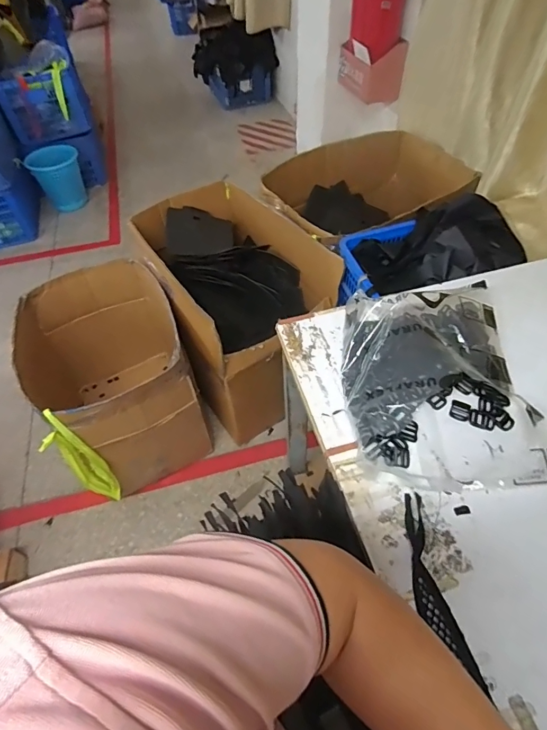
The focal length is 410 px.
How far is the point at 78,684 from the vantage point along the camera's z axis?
0.499ft

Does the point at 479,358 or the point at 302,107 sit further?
the point at 302,107

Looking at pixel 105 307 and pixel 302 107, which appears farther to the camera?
pixel 302 107

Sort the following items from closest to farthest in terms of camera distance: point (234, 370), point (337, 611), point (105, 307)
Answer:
point (337, 611), point (234, 370), point (105, 307)

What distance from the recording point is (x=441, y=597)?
19.13 inches

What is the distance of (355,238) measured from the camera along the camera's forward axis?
3.655 ft

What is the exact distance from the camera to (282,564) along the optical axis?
0.283m

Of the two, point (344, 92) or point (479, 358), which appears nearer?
point (479, 358)

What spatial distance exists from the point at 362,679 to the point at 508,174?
1285mm

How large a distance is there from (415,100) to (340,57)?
14.99 inches

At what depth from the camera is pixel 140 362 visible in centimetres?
155.8

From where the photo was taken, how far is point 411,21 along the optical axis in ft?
4.716

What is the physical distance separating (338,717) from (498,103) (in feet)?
4.575

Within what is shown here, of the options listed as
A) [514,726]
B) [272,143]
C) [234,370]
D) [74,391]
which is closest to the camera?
[514,726]

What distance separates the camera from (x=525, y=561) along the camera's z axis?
520mm

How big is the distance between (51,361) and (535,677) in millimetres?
1366

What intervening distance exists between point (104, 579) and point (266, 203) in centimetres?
123.6

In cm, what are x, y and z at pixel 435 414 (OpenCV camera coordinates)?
(23.9, 7.0, 63.0)

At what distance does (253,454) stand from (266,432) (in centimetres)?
9.1

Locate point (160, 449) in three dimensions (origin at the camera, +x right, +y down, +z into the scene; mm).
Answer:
(-326, 235, 1194)

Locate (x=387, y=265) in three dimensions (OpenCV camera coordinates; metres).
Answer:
(0.325, -0.292, 1.188)

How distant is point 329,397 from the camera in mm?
656

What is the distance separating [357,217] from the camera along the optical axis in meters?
1.635
